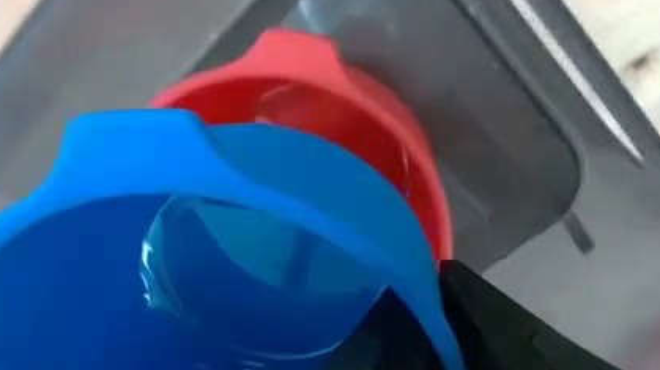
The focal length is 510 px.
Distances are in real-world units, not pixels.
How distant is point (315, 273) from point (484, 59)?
0.086 metres

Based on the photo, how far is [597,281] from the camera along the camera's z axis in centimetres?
17.5

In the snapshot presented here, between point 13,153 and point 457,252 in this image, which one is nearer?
point 457,252

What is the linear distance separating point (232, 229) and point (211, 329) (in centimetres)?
2.5

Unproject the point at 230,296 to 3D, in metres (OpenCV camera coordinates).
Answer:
(-0.024, 0.027, 0.128)

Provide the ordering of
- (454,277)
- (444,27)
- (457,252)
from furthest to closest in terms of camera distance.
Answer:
(457,252) > (444,27) > (454,277)

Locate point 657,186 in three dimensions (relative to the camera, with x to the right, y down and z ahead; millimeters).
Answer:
(109, 0, 159)

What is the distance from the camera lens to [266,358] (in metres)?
0.125

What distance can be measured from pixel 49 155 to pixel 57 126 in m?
0.012

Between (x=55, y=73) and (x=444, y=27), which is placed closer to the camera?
(x=444, y=27)

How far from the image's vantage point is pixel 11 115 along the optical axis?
0.642 ft

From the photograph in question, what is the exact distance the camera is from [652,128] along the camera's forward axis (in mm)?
153

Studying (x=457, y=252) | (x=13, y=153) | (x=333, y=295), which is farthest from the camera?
(x=13, y=153)

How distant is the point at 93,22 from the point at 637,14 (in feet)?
0.564

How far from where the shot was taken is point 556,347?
6.4cm

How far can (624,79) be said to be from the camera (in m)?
0.150

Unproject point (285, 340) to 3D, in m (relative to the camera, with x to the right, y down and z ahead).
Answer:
(-0.011, 0.038, 0.126)

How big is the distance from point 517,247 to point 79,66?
0.164 metres

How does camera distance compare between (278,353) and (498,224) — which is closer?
(278,353)

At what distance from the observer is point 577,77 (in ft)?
0.501

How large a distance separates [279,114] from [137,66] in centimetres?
5.1

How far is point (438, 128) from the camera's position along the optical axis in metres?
0.167

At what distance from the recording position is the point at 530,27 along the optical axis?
15.1cm
